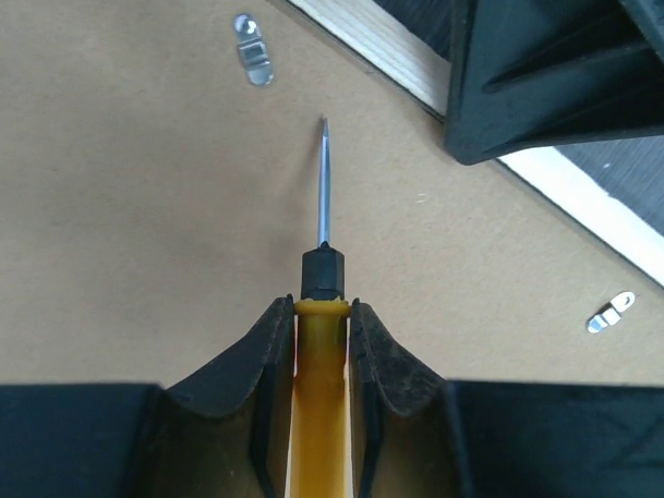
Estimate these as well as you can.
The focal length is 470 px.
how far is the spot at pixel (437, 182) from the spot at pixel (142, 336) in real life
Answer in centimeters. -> 12.9 cm
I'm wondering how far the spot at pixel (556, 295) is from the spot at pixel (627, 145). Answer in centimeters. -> 6.7 cm
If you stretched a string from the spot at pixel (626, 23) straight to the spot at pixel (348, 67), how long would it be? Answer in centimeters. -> 8.3 cm
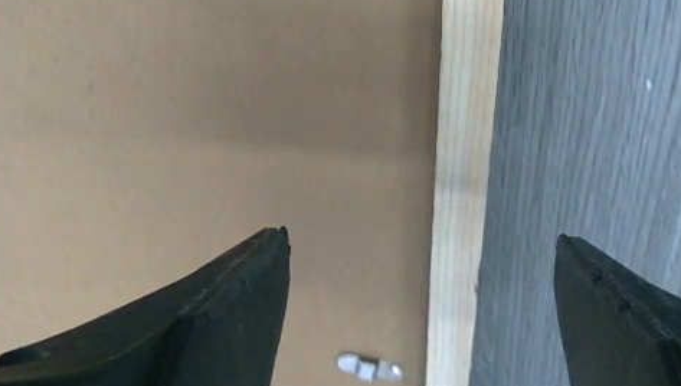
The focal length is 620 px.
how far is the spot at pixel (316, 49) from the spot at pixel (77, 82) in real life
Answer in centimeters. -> 7.1 cm
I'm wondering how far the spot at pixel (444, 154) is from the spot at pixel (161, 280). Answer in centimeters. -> 10.7 cm
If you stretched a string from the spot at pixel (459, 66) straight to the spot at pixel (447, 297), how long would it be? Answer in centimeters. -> 7.4 cm
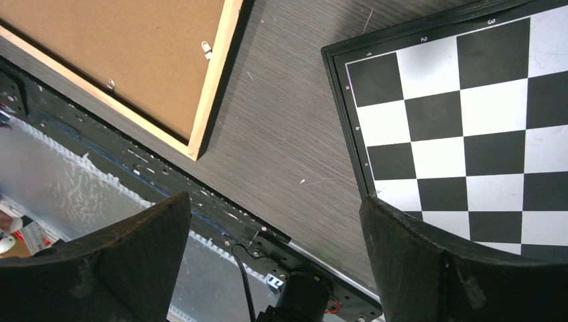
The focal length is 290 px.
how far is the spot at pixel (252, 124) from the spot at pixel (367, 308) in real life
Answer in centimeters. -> 29.5 cm
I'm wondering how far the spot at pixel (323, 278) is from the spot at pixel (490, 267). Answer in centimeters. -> 36.0 cm
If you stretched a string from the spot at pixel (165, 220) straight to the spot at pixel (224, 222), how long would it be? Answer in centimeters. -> 31.7 cm
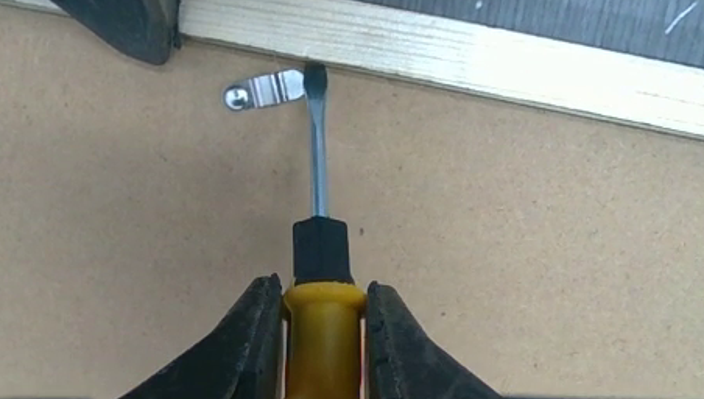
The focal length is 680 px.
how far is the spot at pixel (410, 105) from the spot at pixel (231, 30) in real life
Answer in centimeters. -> 4.8 cm
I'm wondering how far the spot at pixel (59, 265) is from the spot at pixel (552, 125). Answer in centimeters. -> 14.1 cm
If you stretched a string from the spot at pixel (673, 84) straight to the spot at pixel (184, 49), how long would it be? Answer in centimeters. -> 12.0 cm
